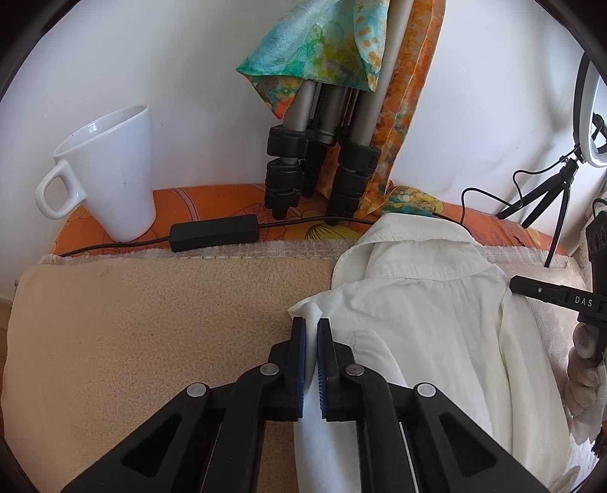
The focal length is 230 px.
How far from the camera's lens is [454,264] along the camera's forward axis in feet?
0.527

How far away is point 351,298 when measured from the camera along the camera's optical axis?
5.17 inches

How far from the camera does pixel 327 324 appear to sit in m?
0.111

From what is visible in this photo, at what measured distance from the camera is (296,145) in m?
0.141

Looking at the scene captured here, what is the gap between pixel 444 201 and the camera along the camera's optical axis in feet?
0.867

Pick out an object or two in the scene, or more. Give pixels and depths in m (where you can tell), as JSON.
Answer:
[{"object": "white mug", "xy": [110, 182]}, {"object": "small tripod", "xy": [558, 190]}, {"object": "black cable box", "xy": [214, 237]}, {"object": "small white collared shirt", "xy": [425, 315], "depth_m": 0.132}, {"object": "beige blanket", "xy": [152, 322], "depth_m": 0.109}]

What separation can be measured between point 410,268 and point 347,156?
0.090 metres

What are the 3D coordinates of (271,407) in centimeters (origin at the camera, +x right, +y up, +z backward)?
(-1.1, -4.6, -6.3)

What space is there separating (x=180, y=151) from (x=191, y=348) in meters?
0.170

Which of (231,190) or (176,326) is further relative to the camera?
(231,190)

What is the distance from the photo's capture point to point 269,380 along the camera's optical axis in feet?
0.234

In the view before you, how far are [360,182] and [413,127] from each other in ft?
0.323

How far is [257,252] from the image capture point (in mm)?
159

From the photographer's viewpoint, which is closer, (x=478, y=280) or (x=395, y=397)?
(x=395, y=397)

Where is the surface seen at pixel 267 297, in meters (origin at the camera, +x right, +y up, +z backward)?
(-0.023, -0.020, -0.134)

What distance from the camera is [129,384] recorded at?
84 millimetres

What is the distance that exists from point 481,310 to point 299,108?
19.6 cm

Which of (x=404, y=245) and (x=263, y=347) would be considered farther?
(x=404, y=245)
